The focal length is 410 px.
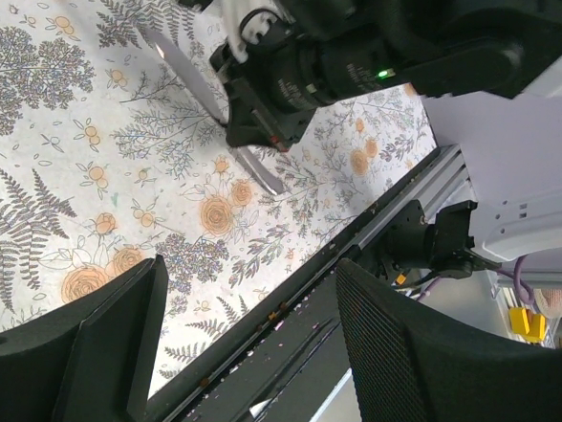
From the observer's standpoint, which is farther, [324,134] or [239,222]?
[324,134]

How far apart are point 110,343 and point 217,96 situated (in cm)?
38.4

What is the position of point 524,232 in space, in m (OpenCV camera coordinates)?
(0.250, 0.022, 0.438)

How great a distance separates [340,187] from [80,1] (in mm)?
369

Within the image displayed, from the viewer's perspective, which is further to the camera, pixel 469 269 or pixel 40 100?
pixel 469 269

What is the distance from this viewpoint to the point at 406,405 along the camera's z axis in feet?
0.27

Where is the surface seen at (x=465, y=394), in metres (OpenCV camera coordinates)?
(0.026, 0.026, 0.059)

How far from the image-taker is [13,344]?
67 millimetres

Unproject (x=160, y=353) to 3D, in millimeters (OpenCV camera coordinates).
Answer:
(-110, 129, 366)

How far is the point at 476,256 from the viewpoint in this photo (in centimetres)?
49.6

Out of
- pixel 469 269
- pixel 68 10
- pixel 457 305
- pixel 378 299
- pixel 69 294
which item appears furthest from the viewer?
pixel 457 305

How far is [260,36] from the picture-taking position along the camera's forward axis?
1.016 feet

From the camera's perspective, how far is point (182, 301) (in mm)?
387

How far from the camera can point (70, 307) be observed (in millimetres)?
93

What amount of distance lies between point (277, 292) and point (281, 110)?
223mm

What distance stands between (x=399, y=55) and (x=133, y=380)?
22.8 centimetres

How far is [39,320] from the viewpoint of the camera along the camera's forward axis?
0.09 metres

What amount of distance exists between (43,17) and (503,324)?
0.93 m

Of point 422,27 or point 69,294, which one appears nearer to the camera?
point 422,27

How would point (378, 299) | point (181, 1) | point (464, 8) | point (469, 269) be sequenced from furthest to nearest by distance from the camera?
1. point (469, 269)
2. point (181, 1)
3. point (464, 8)
4. point (378, 299)

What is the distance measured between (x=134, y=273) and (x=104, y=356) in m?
0.04

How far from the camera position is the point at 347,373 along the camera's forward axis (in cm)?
52.8

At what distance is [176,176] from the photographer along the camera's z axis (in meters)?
0.40
